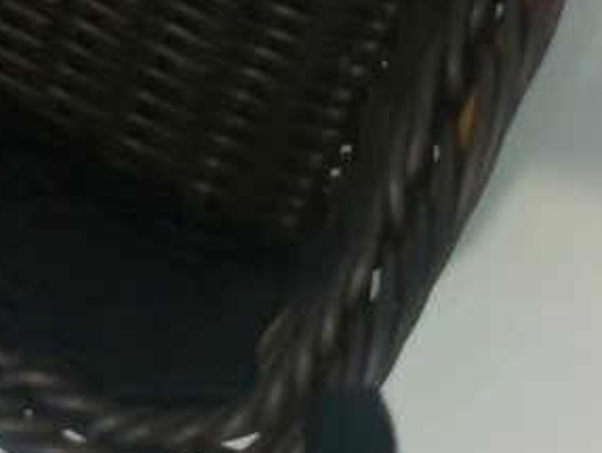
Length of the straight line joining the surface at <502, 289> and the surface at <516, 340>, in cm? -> 1.2 cm
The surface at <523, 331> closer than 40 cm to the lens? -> Yes
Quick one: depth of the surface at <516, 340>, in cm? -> 27.3 cm
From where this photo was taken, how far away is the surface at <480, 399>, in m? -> 0.272 m
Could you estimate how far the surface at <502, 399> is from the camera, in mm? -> 272 mm
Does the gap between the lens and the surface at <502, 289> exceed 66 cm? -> No
